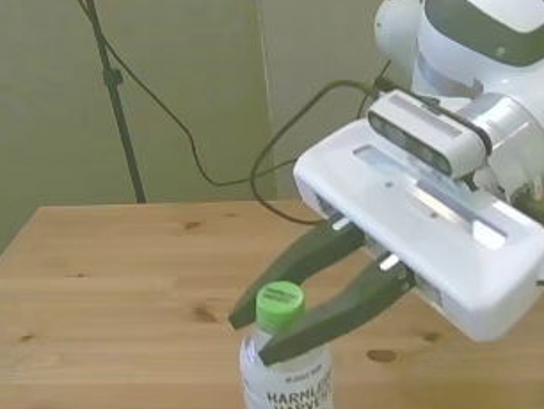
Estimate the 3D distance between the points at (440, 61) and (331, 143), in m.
0.097
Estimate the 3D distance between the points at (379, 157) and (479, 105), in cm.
7.8
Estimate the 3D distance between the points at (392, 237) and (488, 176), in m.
0.072
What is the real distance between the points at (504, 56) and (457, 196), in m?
0.105
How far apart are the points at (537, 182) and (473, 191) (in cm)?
4.3
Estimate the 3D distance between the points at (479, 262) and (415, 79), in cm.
20.1
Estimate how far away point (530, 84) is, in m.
0.465
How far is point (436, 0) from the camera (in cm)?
49.0
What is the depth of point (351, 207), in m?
0.460
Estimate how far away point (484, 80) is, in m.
0.482
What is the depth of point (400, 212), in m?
0.445
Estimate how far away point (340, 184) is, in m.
0.477
